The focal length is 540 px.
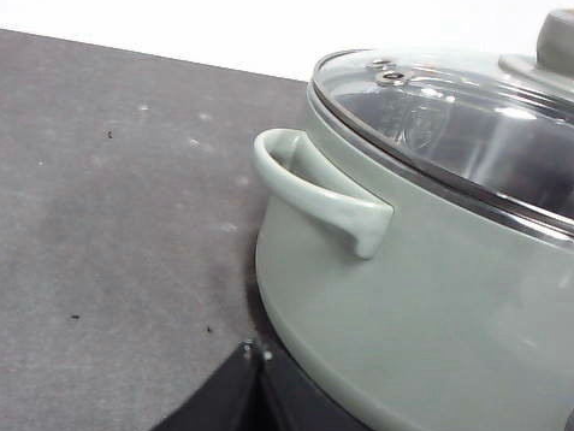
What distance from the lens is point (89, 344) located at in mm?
280

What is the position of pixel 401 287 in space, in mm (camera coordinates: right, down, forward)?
(46, 29, 224)

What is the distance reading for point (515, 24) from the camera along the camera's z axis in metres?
0.837

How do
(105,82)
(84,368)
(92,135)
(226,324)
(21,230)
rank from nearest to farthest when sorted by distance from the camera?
1. (84,368)
2. (226,324)
3. (21,230)
4. (92,135)
5. (105,82)

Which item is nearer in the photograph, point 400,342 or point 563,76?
point 400,342

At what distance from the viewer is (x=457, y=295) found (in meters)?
0.212

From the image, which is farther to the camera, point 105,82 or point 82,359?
point 105,82

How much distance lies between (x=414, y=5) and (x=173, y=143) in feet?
1.499

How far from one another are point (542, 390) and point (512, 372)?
0.014 m

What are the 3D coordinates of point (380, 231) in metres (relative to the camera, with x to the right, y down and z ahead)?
(0.037, 0.007, 0.219)

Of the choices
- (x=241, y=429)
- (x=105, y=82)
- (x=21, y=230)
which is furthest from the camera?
(x=105, y=82)

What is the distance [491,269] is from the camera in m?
0.203

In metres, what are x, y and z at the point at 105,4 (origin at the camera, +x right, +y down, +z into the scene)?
(-0.232, -0.270, 0.705)

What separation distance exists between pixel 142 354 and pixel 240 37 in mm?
581

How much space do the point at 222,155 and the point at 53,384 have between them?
300 mm

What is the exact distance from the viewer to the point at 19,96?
1.718 ft

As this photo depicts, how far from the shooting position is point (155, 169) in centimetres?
46.3

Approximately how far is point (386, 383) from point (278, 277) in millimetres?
79

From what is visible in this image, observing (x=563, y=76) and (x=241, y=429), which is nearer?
(x=241, y=429)

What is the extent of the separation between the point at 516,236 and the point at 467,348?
2.03 inches

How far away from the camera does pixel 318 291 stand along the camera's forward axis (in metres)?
0.259

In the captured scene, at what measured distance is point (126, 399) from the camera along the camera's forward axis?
0.257m

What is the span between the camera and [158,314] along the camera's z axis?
31.2cm
